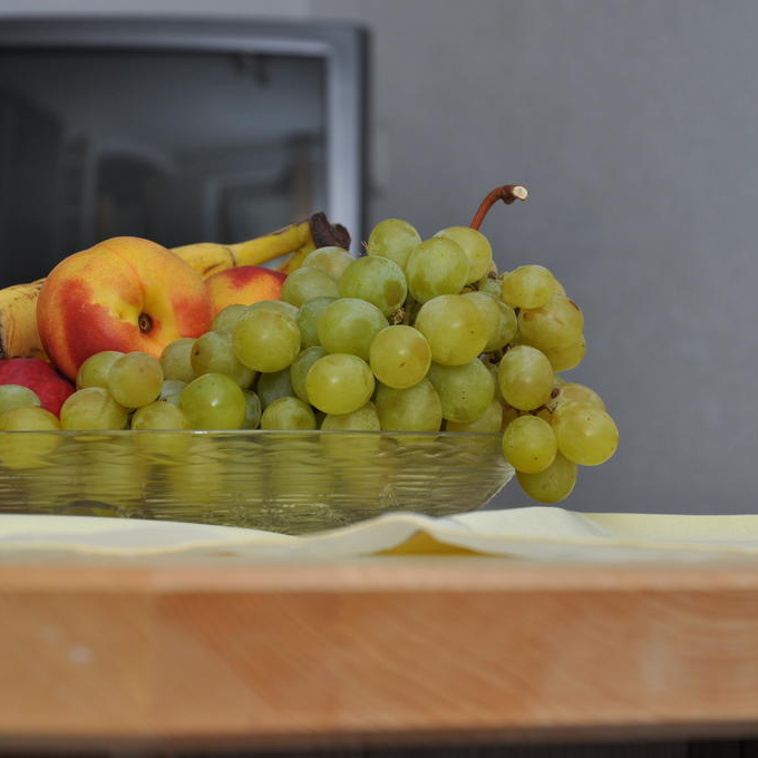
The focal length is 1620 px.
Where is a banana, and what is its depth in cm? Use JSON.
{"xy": [17, 302], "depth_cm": 65.3}
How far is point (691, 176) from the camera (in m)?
1.377
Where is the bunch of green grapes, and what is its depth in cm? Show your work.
Pixel: (380, 360)
Edge pixels: (84, 365), (582, 356)
Size in pixels = sqrt((582 - 84)**2 + (365 - 356)**2) = 498 px
Physical size ~ 17.9 cm
Distance = focal length * physical size / size in pixels = 1620 * 17.9 / 498 = 58.2 cm
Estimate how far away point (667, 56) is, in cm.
141.5
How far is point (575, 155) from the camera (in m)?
1.576
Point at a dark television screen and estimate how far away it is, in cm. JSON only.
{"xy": [103, 156], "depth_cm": 181.8}
